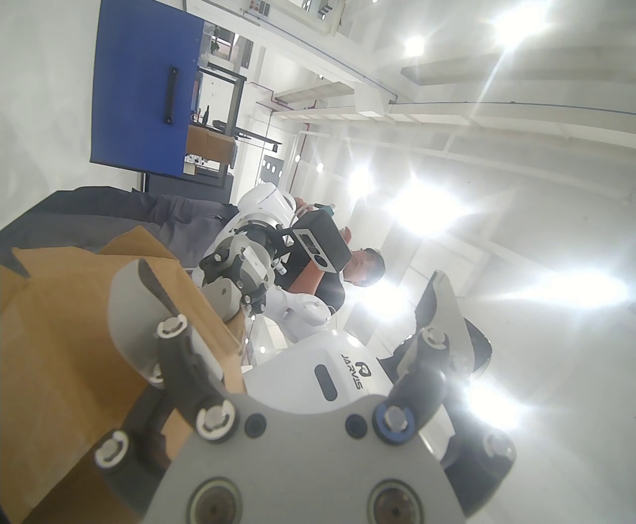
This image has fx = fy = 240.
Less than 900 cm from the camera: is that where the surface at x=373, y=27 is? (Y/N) Y.
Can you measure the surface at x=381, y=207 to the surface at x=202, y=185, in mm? 4525 mm.
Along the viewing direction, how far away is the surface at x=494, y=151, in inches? 151.5 in.
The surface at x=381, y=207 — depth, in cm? 554.0 cm.
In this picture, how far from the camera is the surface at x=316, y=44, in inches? 185.0 in.
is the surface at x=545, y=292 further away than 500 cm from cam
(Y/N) N.
